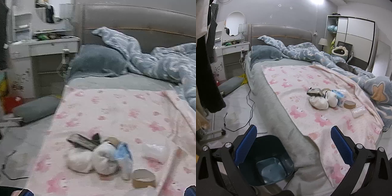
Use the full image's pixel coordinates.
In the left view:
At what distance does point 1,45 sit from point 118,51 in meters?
0.870

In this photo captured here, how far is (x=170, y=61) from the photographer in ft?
3.536

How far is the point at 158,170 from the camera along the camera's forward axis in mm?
369

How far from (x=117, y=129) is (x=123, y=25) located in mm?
1577

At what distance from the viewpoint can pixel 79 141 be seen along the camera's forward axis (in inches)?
15.56

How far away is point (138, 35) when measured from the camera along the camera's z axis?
1867mm

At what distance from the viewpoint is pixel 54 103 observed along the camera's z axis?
1.730 meters

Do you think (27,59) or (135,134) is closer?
(135,134)

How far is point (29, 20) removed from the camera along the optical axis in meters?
1.891

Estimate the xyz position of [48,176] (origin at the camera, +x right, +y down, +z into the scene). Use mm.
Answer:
(-111, 166, 364)

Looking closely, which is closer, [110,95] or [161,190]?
[161,190]

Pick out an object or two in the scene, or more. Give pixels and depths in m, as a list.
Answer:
- blue-and-white packet (124, 157): 0.346 m
- dark wrapper (84, 141): 0.400 m
- brown tape roll (143, 178): 0.314 m

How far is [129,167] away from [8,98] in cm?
168.8

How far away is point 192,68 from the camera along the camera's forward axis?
33.92 inches

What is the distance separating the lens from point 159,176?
0.333 metres

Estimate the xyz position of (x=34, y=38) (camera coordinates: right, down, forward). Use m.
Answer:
(-0.710, -0.696, 1.944)

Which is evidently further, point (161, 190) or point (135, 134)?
point (135, 134)

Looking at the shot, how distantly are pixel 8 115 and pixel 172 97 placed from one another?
1559 mm
